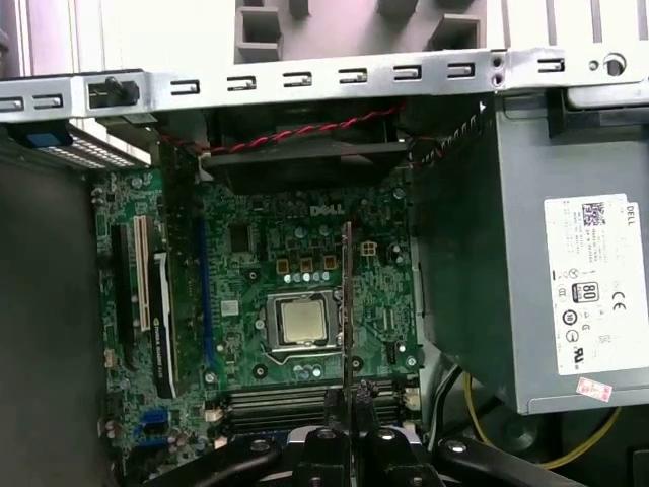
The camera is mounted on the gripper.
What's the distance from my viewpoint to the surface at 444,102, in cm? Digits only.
17.7
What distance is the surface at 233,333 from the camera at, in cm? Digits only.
31.4
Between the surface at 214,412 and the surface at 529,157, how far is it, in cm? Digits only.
26.4
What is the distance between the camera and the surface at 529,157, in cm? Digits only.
17.6
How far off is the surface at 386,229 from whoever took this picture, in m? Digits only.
0.318
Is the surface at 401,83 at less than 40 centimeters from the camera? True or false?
true
